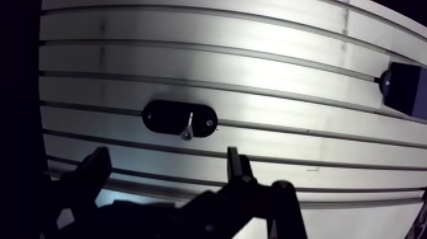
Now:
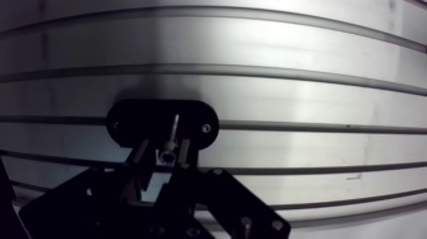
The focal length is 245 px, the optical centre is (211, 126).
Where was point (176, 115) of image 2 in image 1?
[191, 112]
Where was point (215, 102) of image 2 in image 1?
[216, 107]
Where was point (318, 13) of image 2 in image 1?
[288, 53]
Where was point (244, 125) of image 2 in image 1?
[234, 124]
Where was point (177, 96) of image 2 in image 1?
[193, 101]
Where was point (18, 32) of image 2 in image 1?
[79, 41]
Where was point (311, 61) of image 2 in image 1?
[281, 84]
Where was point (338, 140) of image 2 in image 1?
[299, 140]
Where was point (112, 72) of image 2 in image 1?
[150, 80]
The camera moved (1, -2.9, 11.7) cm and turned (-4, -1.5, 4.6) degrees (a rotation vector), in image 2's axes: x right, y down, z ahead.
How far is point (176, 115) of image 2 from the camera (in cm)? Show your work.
Match in image 1: (191, 112)
Lens distortion: small
Without the rotation = (191, 112) rotated by (4, 1.5, -4.6) degrees = (196, 96)
Parallax in x = 196 − 176 = 20 px
Pixels from centre = 196 − 211 = -15 px
Depth = (focal length × move right − pixels from centre × move ahead) ÷ parallax = (245 × 1 − (-15) × 11.7) ÷ 20 = (245 − (-175.5)) ÷ 20 = 420.5 ÷ 20 = 21.0 cm
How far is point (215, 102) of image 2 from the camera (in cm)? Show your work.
Match in image 1: (216, 107)
Lens distortion: small
Without the rotation = (216, 107) rotated by (4, 1.5, -4.6) degrees = (220, 89)
Parallax in y = 89 − 102 = -13 px
Pixels from centre = 89 − 126 = -37 px
Depth = (focal length × move down − pixels from centre × move ahead) ÷ parallax = (245 × (-2.9) − (-37) × 11.7) ÷ (-13) = (-710.5 − (-432.9)) ÷ (-13) = -277.6 ÷ (-13) = 21.4 cm
